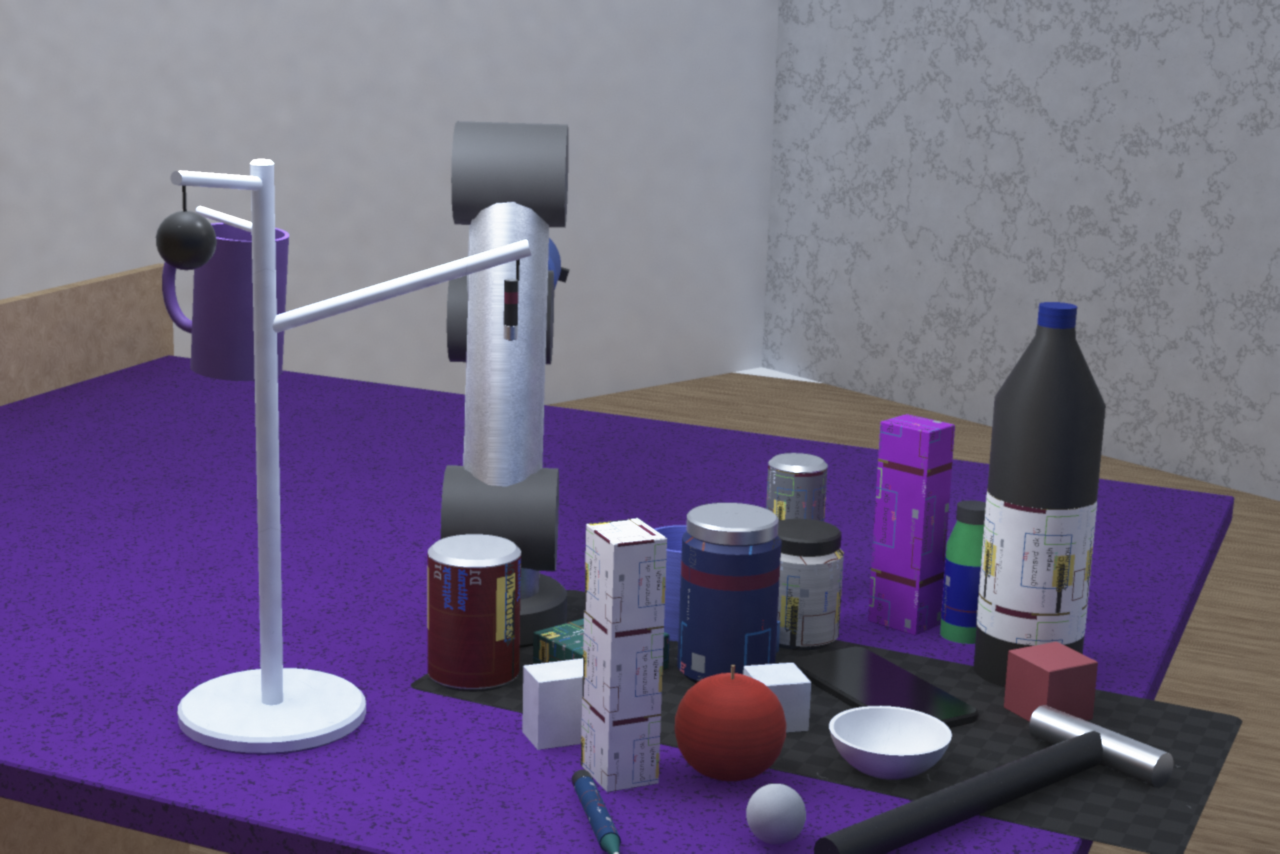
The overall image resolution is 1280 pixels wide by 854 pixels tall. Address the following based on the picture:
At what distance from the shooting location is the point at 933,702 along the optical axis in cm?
150.4

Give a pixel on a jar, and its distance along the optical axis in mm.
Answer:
[728, 589], 1512 mm

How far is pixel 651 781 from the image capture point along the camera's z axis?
1.361 metres

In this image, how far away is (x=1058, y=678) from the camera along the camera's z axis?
1471 millimetres

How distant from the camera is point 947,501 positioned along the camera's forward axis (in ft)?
5.475

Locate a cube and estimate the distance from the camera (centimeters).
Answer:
[1050, 681], 146.8 centimeters

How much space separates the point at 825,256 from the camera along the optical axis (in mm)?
6148

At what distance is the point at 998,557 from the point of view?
1545 millimetres

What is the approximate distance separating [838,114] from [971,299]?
764 mm

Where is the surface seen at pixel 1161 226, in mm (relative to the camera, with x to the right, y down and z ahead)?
(1419, -546, 5200)

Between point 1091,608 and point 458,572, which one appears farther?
point 1091,608

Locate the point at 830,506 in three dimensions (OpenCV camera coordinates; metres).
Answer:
(0.204, 0.085, 2.046)

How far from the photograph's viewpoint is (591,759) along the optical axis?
1.369 meters

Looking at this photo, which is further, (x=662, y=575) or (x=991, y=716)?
(x=991, y=716)

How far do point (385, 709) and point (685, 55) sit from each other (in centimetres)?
466.0

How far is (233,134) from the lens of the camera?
493.6cm

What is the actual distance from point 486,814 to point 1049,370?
563 millimetres

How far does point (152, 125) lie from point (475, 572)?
3.574 m

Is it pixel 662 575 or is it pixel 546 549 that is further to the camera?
pixel 546 549
